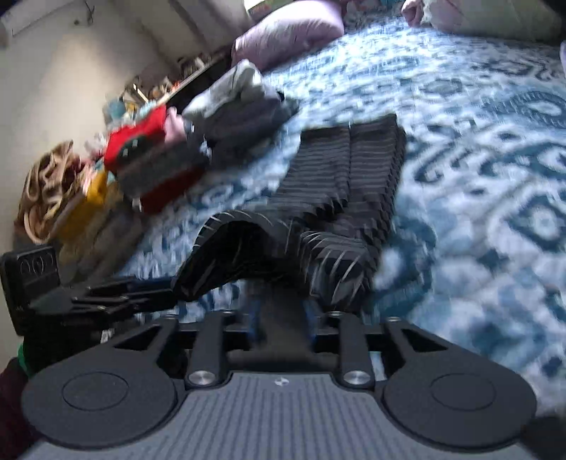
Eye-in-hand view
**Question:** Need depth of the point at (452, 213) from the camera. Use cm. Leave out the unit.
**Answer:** 24.5

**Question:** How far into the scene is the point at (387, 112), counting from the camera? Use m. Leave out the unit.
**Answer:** 0.419

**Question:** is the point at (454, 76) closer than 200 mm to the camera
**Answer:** no

